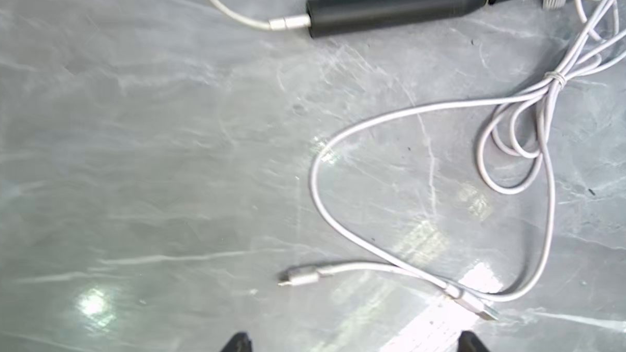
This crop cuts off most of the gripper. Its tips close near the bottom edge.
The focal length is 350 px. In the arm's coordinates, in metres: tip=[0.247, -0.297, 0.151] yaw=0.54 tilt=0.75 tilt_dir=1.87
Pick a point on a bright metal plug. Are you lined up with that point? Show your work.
Bright metal plug: pixel (300, 278)
Going straight down, the gripper lands at: (311, 294)
Error right in the picture ~ -0.008 m
Error up in the picture ~ 0.010 m
Picture right, in the arm's axes = (cos(yaw), sin(yaw)) = (cos(0.54), sin(0.54)) = (0.858, 0.514)
Picture up, in the arm's axes = (-sin(yaw), cos(yaw)) = (-0.514, 0.858)
Move = error right * picture right + error up * picture up = -0.008 * (0.858, 0.514) + 0.010 * (-0.514, 0.858) = (-0.012, 0.004) m
New position = tip + move = (0.247, -0.297) + (-0.012, 0.004) = (0.235, -0.293) m
Length of the move = sqrt((-0.012)**2 + 0.004**2) = 0.013 m
Lined up (within 0.02 m)? 0.013 < 0.02, so yes
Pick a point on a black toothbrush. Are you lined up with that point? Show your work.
Black toothbrush: pixel (387, 6)
Going straight down, the gripper lands at: (311, 294)
Error right in the picture ~ 0.045 m
Error up in the picture ~ 0.177 m
Picture right, in the arm's axes = (cos(yaw), sin(yaw)) = (cos(0.54), sin(0.54)) = (0.858, 0.514)
Picture up, in the arm's axes = (-sin(yaw), cos(yaw)) = (-0.514, 0.858)
Move = error right * picture right + error up * picture up = 0.045 * (0.858, 0.514) + 0.177 * (-0.514, 0.858) = (-0.052, 0.175) m
New position = tip + move = (0.247, -0.297) + (-0.052, 0.175) = (0.195, -0.122) m
Length of the move = sqrt((-0.052)**2 + 0.175**2) = 0.183 m
Lined up (within 0.02 m)? 0.183 >= 0.02, so no
